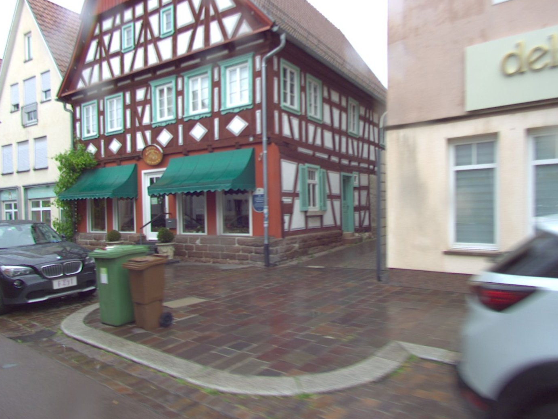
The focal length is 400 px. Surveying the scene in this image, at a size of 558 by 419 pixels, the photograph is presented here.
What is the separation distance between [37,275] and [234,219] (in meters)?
8.99

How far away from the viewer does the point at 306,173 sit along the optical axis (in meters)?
12.0

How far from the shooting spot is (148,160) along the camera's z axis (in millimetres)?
12950

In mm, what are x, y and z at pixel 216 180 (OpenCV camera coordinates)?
(-1596, -713, 10241)

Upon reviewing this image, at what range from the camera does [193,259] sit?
11848mm

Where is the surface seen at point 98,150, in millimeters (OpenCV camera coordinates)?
(-6640, -2089, 14533)

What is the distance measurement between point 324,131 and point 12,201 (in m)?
16.5

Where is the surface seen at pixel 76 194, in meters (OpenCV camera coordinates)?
(-7.01, -0.50, 13.61)

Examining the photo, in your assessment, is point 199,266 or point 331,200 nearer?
point 199,266

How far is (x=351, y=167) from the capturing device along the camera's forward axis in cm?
1531

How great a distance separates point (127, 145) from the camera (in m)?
13.6

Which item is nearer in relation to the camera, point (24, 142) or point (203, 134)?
point (203, 134)

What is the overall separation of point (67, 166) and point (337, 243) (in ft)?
34.3

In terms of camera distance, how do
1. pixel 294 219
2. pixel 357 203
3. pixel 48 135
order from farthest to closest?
pixel 48 135, pixel 357 203, pixel 294 219

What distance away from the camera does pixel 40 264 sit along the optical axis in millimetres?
6463

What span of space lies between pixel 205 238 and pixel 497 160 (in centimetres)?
764

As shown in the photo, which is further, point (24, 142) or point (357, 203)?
point (24, 142)

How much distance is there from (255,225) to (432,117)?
7468 millimetres

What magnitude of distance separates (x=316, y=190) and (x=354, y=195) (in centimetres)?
304

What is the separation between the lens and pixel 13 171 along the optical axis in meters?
19.5

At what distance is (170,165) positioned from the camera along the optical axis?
12253 millimetres

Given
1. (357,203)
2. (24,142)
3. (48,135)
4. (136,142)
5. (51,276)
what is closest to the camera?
(51,276)

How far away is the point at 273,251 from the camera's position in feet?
34.1
